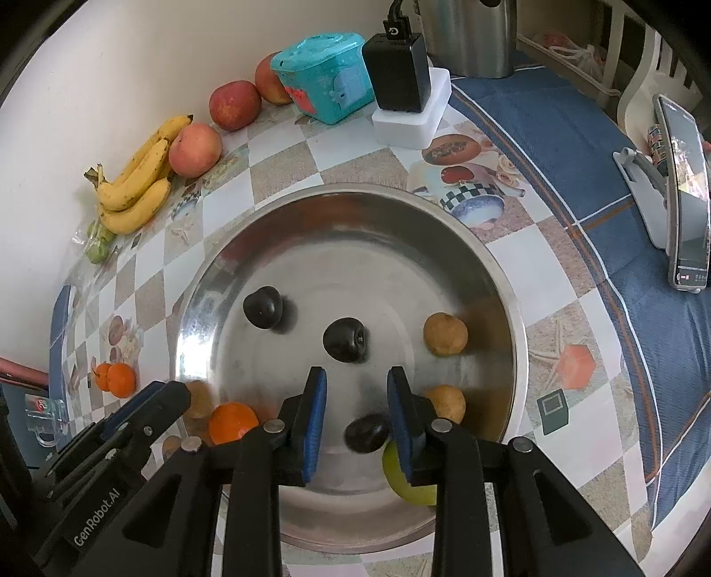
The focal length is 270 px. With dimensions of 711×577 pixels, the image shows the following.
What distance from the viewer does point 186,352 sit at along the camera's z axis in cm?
18.2

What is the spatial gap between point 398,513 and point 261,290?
0.168 metres

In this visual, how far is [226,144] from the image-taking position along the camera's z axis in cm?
29.1

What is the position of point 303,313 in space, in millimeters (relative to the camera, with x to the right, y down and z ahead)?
(-36, 6, 191)

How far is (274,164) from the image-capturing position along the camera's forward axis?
0.244 metres

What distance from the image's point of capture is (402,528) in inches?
4.30

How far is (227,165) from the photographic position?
0.887 feet

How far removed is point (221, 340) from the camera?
7.85 inches

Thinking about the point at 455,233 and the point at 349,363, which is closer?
the point at 455,233

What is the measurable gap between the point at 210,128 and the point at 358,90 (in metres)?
0.185

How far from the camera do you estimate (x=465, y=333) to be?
14.1 centimetres

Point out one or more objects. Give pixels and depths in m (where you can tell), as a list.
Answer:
- green fruit (407, 484)
- steel bowl (498, 275): 0.128 m
- dark plum (367, 433): 0.135 m
- stand (643, 201)

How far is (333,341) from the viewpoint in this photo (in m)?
0.159

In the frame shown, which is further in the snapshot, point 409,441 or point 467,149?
point 467,149

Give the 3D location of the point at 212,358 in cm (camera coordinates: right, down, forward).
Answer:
(-11.3, 4.3, 19.4)

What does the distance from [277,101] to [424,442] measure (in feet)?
1.265

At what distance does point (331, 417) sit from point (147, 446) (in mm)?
115

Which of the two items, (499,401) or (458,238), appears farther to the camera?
(458,238)
